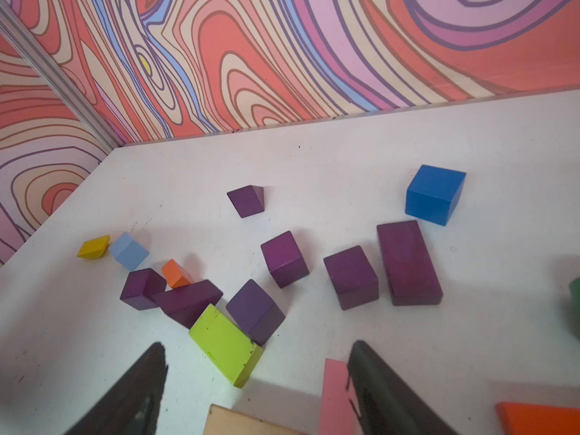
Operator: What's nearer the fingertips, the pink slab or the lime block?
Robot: pink slab
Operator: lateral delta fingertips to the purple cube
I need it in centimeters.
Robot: 0.3 left
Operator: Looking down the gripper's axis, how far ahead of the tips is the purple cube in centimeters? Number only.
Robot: 7.5
